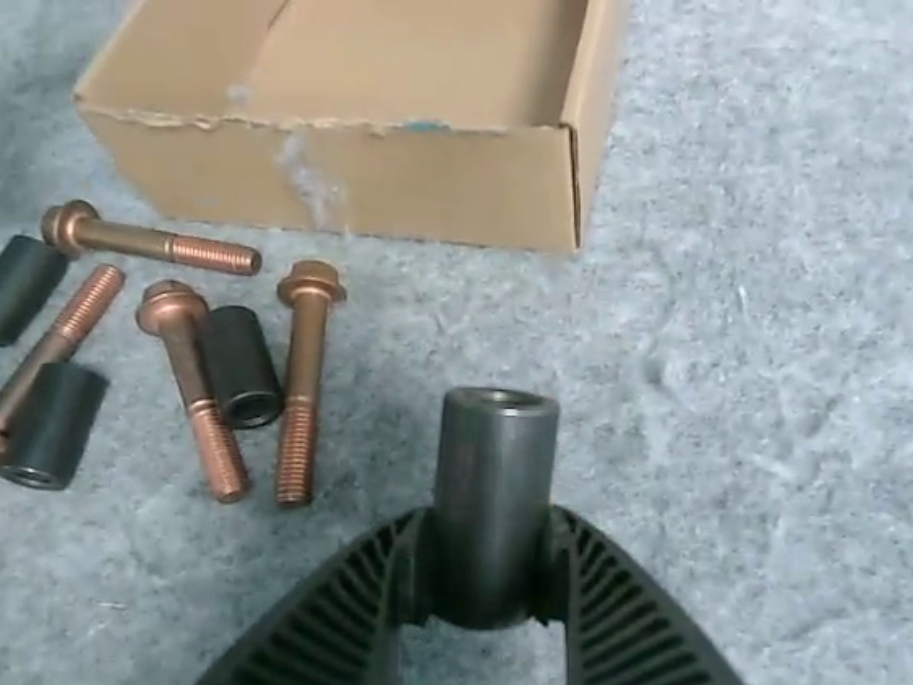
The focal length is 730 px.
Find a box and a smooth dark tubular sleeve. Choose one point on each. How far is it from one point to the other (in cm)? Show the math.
Box: pixel (451, 129), depth ~ 19.8 cm
Smooth dark tubular sleeve: pixel (55, 417), depth ~ 20.8 cm
Difference in the image plane ~ 13.8 cm
Depth difference = 20.8 - 19.8 = 1.0 cm
Straight-line distance = sqrt(difference in the image plane**2 + depth difference**2) = sqrt(13.8**2 + 1.0**2) = 13.8 cm
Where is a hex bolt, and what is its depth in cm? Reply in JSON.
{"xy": [171, 312], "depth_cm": 22.5}
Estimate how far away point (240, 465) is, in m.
0.207
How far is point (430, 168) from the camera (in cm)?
21.0
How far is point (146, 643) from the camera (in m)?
0.187
